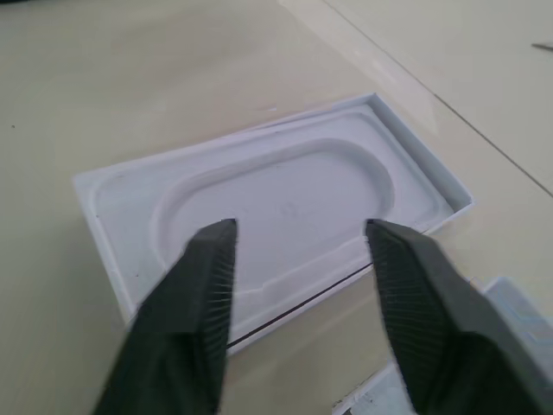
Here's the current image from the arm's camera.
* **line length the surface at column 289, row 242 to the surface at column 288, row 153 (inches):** 2
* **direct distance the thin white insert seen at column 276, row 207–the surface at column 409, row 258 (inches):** 3
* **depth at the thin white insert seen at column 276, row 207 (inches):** 6
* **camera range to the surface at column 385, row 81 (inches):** 11
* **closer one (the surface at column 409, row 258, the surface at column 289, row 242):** surface at column 409, row 258
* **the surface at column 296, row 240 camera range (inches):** 6
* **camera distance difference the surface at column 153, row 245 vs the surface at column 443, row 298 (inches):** 3
